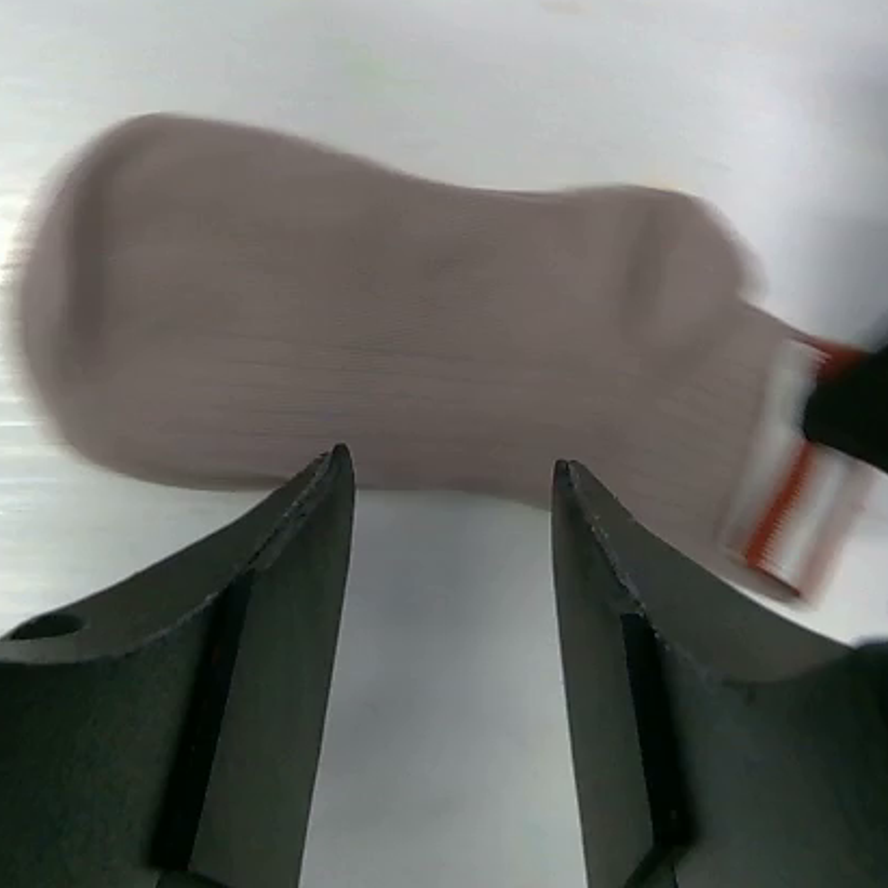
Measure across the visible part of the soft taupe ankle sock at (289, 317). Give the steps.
Real size ~ 20.1 cm
Edge pixels: (21, 276), (762, 390)
Apparent size = sqrt((762 - 21)**2 + (390 - 276)**2) = 750 px
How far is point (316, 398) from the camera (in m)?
0.202
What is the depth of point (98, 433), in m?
0.183
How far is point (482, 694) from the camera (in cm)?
22.2
